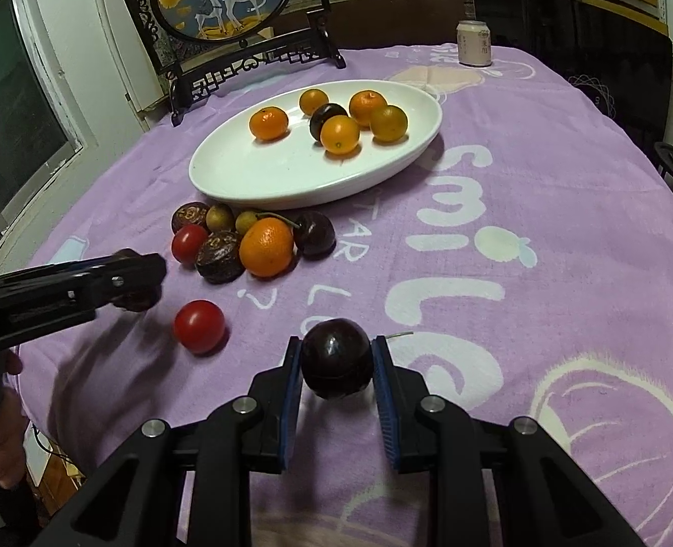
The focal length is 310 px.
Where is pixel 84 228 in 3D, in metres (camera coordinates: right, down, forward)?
(-0.360, -0.062, 0.331)

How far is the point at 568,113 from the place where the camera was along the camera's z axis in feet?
0.864

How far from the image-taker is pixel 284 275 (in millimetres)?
203

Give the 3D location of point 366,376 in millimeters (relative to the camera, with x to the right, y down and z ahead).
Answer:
(11, 37, 107)

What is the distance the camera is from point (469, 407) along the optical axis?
0.405ft

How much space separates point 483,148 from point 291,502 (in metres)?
0.300

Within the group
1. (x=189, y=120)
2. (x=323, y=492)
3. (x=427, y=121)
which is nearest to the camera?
(x=323, y=492)

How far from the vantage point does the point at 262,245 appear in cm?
18.8

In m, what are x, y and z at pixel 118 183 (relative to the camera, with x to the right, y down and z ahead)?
(-0.363, -0.147, 0.405)

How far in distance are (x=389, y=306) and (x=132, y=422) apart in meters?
0.173

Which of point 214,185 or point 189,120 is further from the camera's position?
point 189,120

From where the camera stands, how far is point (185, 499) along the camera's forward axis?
0.099 m

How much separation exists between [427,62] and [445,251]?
504 millimetres

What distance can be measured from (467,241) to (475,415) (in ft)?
0.358

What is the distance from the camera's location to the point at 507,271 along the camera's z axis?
6.43 inches

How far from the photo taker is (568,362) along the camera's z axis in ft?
0.390

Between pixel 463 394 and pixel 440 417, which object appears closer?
pixel 440 417

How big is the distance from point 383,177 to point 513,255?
10.6cm

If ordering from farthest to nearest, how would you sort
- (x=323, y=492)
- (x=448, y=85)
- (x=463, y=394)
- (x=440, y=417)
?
(x=448, y=85) → (x=463, y=394) → (x=323, y=492) → (x=440, y=417)

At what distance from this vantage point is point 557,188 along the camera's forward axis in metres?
0.195

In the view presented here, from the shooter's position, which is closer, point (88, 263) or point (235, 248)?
point (88, 263)

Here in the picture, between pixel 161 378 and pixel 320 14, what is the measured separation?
2.323ft

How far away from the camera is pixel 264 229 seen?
192 millimetres
